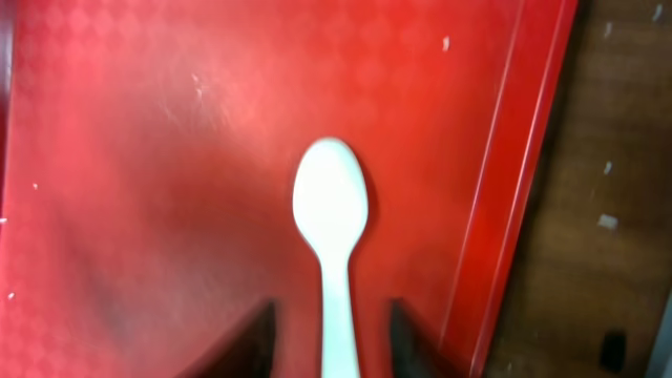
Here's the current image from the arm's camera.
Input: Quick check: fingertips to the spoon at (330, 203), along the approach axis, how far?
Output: approx. 6.3 cm
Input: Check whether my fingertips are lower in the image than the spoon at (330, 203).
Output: yes
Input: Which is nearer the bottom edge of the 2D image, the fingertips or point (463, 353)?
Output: point (463, 353)
